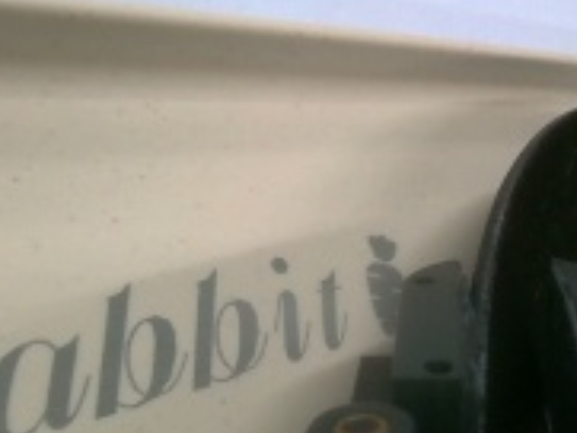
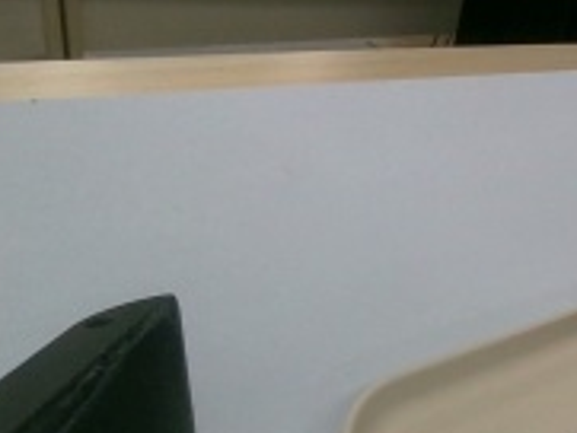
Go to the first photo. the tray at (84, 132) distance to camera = 11.2 cm
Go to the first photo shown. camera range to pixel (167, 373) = 10.0 cm
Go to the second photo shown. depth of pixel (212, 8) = 157.7 cm
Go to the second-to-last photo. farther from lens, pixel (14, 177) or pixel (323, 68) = pixel (323, 68)
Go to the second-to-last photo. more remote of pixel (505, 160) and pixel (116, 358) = pixel (505, 160)
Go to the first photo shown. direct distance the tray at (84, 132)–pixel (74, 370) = 3.7 cm
